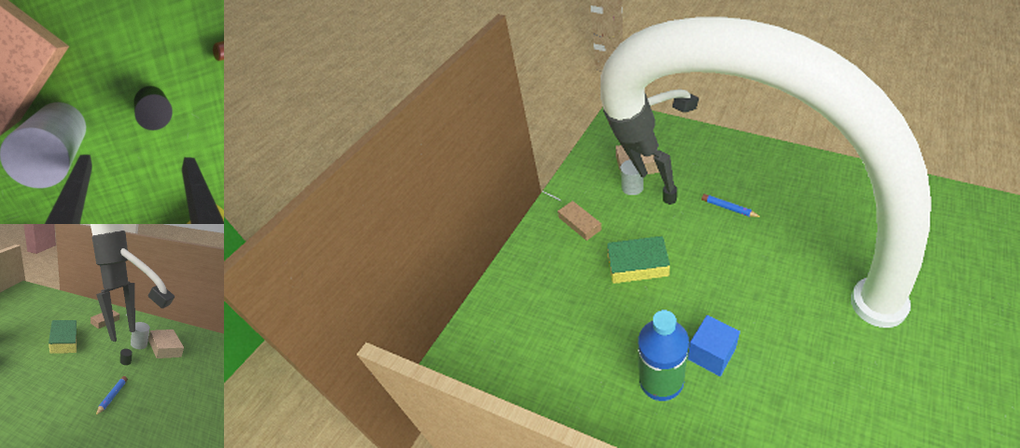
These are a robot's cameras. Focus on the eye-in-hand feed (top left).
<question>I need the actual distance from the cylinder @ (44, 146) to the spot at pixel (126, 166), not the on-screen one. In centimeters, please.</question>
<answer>9.3 cm</answer>
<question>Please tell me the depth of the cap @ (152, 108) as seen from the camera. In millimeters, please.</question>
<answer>158 mm</answer>
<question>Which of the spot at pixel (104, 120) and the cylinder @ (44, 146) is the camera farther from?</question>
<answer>The spot at pixel (104, 120)</answer>
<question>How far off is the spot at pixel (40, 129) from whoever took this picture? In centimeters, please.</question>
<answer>14.1 cm</answer>
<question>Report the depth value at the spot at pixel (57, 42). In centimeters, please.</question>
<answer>16.3 cm</answer>
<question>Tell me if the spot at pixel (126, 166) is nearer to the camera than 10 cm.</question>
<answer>Nope</answer>
